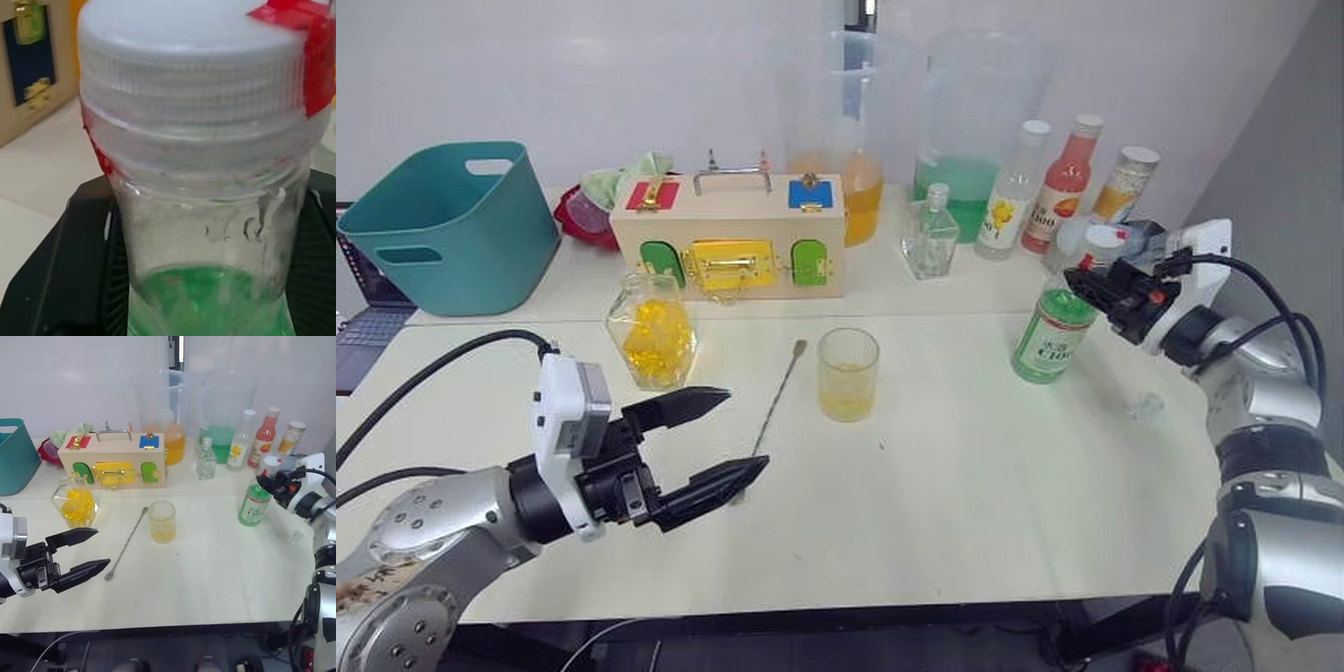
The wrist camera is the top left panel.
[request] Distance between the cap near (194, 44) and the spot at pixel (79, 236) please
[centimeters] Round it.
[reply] 3 centimeters
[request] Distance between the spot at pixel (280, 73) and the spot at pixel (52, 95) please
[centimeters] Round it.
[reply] 39 centimeters
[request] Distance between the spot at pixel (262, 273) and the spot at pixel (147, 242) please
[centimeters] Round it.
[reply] 2 centimeters
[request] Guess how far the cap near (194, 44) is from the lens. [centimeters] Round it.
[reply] 6 centimeters
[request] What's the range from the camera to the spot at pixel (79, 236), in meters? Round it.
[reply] 0.07 meters
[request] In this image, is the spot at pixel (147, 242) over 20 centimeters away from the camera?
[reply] no
